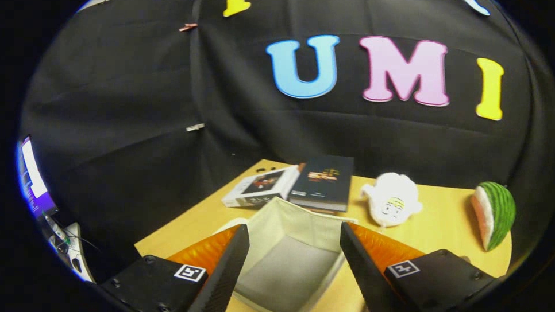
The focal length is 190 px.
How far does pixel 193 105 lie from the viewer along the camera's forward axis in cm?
99.4

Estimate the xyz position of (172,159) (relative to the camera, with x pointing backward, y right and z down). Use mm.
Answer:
(-913, -576, 24)

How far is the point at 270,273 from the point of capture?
1.186 feet

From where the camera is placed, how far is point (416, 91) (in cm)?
53.1

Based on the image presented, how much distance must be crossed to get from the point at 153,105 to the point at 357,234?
3.389 feet

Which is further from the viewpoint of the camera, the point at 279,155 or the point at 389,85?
the point at 279,155

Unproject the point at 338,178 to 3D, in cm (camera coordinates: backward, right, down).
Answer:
(-53.0, 17.7, 7.8)

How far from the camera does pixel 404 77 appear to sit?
53.3 cm

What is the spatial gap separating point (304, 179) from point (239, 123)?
0.60 meters

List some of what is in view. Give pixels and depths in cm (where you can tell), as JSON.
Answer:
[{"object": "desk", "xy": [439, 229], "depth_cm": 35.6}, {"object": "toy watermelon slice", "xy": [492, 213]}, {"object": "light-covered book", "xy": [260, 187], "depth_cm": 59.7}, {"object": "dark-covered book", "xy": [324, 182], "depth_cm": 52.2}, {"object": "lit screen", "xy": [34, 177]}, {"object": "storage box", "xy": [290, 263], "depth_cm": 38.3}]

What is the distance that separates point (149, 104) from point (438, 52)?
4.331 ft

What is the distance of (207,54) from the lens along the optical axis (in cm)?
86.8

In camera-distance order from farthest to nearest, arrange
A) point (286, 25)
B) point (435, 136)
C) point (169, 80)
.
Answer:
1. point (169, 80)
2. point (286, 25)
3. point (435, 136)

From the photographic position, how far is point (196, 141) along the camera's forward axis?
40.51 inches

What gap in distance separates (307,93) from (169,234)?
84.5 centimetres

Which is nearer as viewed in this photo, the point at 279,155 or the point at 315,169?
the point at 315,169

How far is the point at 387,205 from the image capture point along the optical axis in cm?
42.3

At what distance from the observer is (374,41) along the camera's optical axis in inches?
20.43
